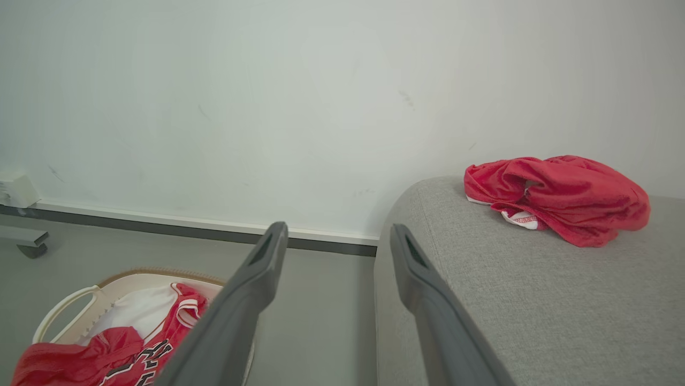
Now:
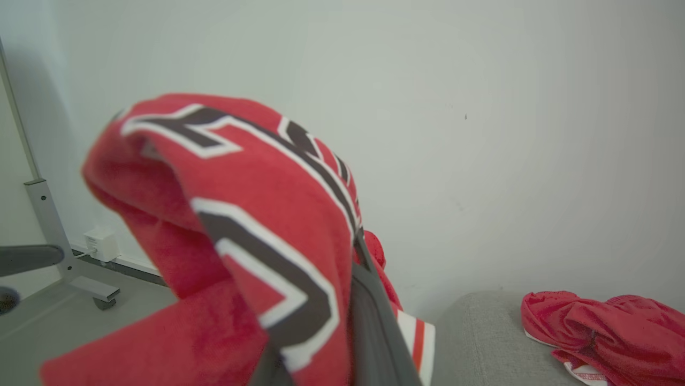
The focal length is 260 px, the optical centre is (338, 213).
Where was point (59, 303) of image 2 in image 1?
out of view
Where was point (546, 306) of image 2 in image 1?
[486, 170]
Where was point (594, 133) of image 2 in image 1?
[534, 13]
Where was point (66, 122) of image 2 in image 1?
out of view
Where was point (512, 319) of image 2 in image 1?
[456, 191]
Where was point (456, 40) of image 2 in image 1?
out of view
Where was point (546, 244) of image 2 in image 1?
[486, 134]
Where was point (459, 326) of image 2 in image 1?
[410, 206]
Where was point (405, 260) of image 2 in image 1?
[357, 164]
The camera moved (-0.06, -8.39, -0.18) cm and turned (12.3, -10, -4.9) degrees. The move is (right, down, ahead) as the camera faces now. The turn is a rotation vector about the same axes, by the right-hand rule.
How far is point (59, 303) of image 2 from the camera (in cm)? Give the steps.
Match in image 1: out of view, so can't triangulate
Estimated depth ≈ 76.4 cm
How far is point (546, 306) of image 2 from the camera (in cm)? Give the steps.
Match in image 1: (486, 170)
Lens distortion: too large to triangulate
Estimated depth ≈ 31.3 cm
